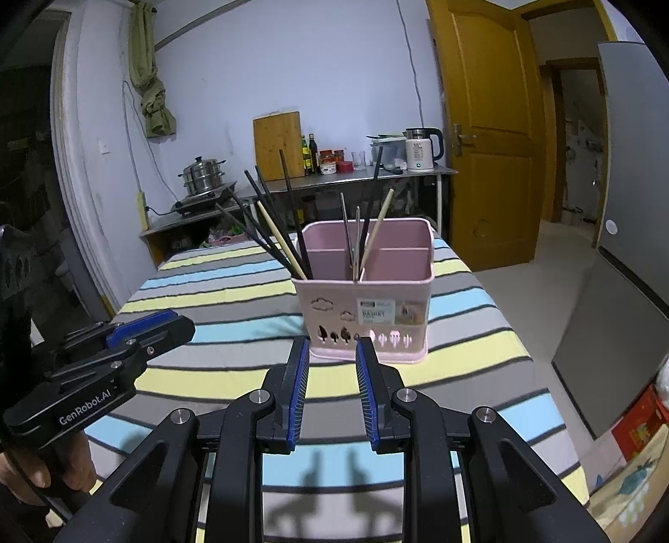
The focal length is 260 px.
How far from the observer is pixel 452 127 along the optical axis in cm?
124.1

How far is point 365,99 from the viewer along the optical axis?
1.498 metres

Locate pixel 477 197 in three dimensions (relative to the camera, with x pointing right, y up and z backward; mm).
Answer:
(894, 465, -1422)

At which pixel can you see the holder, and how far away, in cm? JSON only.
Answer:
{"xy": [365, 309], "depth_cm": 26.2}

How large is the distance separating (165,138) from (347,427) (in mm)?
1976

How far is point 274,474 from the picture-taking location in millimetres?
180

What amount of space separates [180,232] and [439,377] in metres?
1.596

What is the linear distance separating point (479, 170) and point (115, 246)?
2143 mm

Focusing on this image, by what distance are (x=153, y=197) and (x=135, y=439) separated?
1648 millimetres

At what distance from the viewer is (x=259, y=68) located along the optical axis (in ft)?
4.237

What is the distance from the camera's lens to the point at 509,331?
11.30 inches

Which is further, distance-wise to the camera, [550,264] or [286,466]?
[550,264]

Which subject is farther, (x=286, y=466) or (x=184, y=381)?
(x=184, y=381)

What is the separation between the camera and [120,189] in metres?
1.058

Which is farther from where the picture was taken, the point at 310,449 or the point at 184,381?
the point at 184,381

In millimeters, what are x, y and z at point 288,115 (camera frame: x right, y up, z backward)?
(-284, 985, -1423)

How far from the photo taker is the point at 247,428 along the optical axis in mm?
62

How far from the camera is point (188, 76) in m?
1.204
